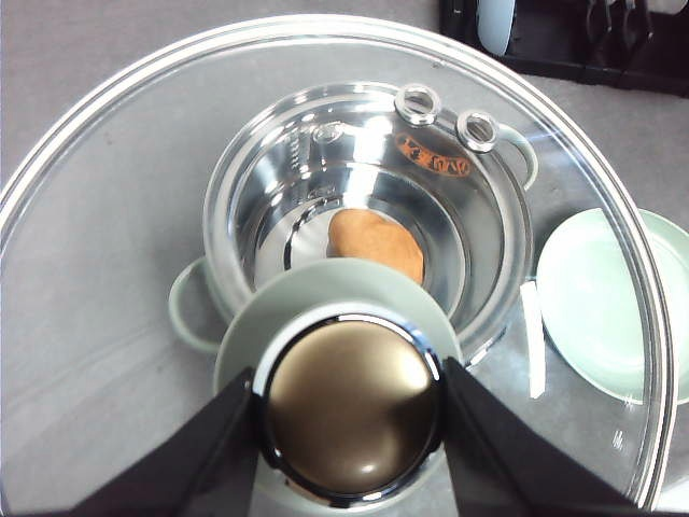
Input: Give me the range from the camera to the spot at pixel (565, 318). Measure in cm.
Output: Roughly 49.7 centimetres from the viewpoint.
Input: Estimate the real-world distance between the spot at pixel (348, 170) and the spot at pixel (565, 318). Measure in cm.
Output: roughly 26.4 centimetres
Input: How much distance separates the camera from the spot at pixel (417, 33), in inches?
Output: 6.6 inches or so.
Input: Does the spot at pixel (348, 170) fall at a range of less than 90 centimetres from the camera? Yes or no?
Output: yes
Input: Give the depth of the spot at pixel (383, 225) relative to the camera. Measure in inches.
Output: Roughly 15.8 inches.
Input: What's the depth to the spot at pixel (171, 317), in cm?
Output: 33.3 centimetres, roughly.
